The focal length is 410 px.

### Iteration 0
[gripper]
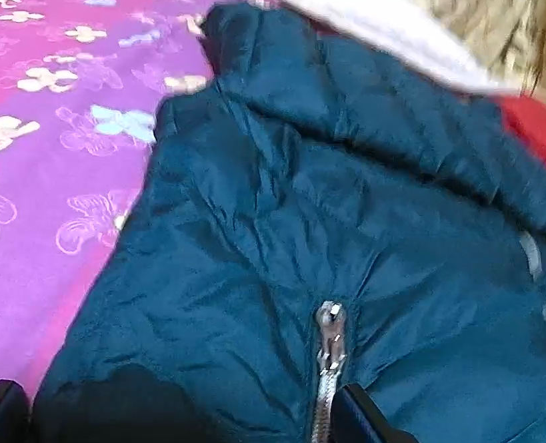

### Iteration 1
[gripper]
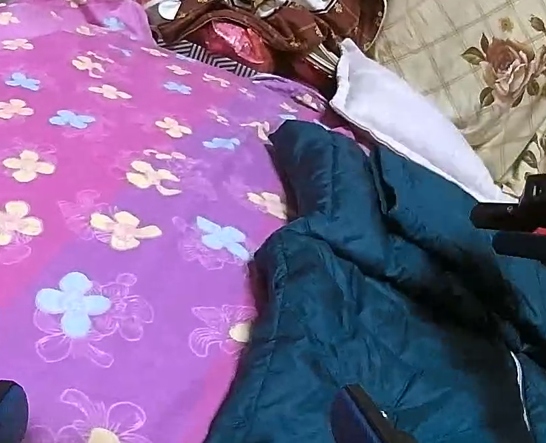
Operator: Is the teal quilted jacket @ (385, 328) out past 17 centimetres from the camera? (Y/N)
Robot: Y.
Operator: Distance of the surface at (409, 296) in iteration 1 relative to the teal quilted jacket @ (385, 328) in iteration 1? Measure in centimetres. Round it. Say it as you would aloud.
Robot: Six centimetres.
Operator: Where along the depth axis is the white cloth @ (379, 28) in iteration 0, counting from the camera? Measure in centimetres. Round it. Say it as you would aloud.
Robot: Fifty-eight centimetres.
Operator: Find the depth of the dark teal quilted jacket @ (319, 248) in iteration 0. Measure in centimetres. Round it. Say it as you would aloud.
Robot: Sixteen centimetres.
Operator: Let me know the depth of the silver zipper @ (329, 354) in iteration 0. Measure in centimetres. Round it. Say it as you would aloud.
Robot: Thirteen centimetres.
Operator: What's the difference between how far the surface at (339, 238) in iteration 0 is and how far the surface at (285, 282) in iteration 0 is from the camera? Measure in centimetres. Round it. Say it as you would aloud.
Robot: Two centimetres.
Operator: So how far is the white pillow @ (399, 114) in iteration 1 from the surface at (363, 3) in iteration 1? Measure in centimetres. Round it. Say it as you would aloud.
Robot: Thirty-five centimetres.
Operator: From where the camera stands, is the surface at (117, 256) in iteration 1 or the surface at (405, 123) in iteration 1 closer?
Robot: The surface at (117, 256) in iteration 1.
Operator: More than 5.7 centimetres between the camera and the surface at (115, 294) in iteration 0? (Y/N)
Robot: Y.
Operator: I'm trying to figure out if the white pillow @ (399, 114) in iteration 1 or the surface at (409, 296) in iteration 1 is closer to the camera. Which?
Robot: The surface at (409, 296) in iteration 1.
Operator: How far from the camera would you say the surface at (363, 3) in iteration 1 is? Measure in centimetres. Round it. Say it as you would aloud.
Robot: Eighty-five centimetres.
